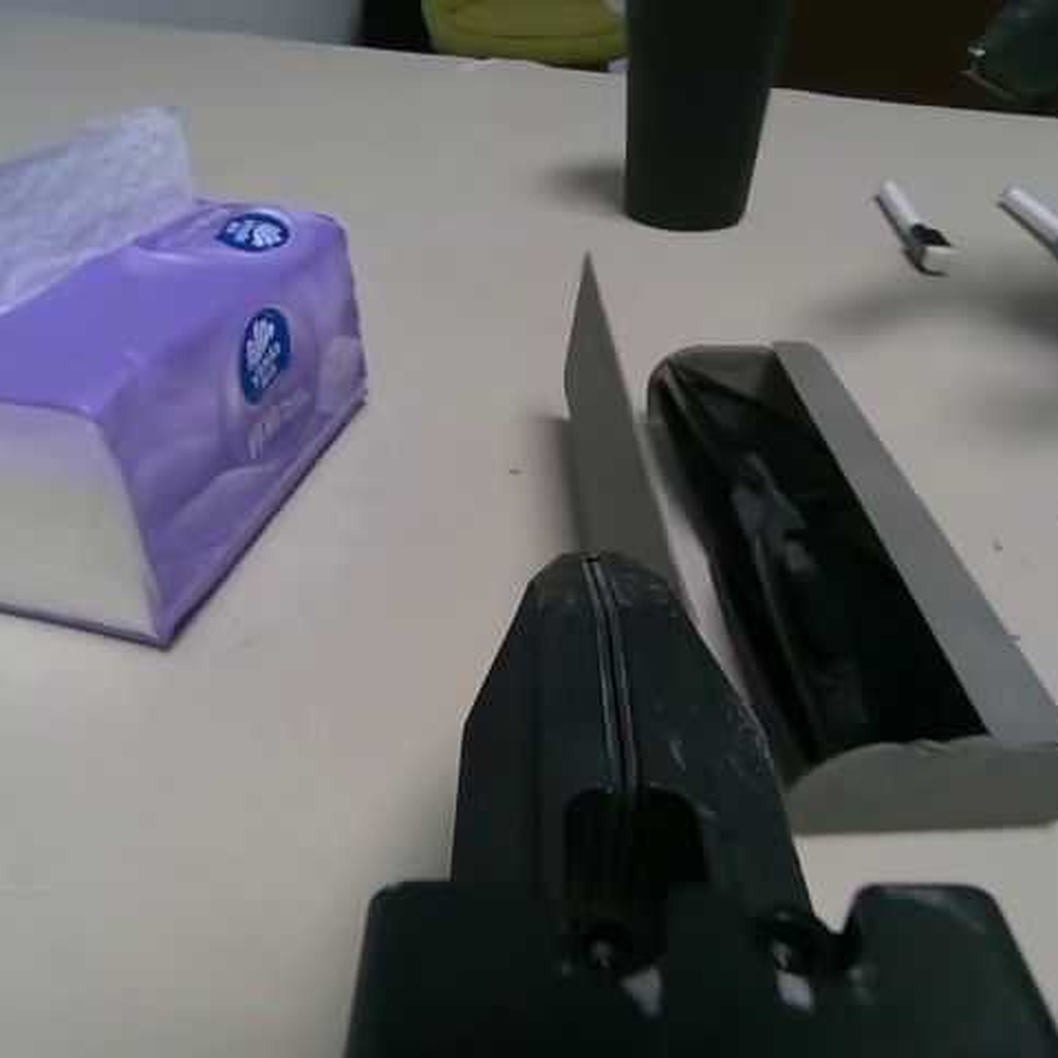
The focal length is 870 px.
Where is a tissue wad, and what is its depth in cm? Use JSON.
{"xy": [73, 461], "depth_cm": 17.6}
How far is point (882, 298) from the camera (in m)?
0.37
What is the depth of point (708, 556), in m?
0.22
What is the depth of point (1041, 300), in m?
0.37
